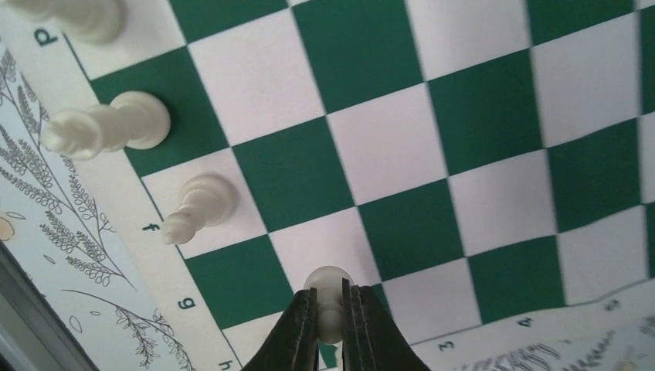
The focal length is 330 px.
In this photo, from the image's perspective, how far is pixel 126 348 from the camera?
15.1 centimetres

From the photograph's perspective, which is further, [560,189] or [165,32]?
[560,189]

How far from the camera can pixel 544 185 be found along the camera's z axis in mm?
130

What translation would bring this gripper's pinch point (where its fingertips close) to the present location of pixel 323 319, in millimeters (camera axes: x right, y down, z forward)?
(-3, 0, -10)

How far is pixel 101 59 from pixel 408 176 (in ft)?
0.38

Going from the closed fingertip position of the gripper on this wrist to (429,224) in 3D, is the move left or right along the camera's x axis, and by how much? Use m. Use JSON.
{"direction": "right", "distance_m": 0.039}

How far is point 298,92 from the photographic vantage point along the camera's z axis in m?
0.12

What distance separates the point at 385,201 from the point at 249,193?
5.3 cm

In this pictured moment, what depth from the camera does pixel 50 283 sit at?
139 mm

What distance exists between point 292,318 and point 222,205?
2.45 inches

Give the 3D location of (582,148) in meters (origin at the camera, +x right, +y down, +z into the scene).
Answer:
(0.097, -0.015, 0.125)

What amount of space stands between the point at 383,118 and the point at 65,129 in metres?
0.09

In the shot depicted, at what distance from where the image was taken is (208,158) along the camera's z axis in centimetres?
12.3

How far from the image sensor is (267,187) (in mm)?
127

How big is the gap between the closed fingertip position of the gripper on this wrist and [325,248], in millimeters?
42

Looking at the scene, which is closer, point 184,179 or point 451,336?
point 184,179

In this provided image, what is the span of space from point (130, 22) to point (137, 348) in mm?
137

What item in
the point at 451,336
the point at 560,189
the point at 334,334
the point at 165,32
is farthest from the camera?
the point at 451,336

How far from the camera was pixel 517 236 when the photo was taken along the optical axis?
136mm

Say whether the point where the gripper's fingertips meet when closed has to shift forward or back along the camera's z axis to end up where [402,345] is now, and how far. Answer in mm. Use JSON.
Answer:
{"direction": "back", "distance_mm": 34}

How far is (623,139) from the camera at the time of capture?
0.409ft

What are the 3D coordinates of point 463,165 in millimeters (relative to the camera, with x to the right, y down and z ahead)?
(51, -9, 126)

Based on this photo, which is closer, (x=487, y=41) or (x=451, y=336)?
(x=487, y=41)

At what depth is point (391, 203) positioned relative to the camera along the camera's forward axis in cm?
13.0

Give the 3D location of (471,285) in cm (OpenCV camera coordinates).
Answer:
(6.2, 4.2, 14.3)

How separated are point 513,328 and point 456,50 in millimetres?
125

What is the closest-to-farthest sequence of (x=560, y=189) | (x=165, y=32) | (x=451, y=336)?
(x=165, y=32), (x=560, y=189), (x=451, y=336)
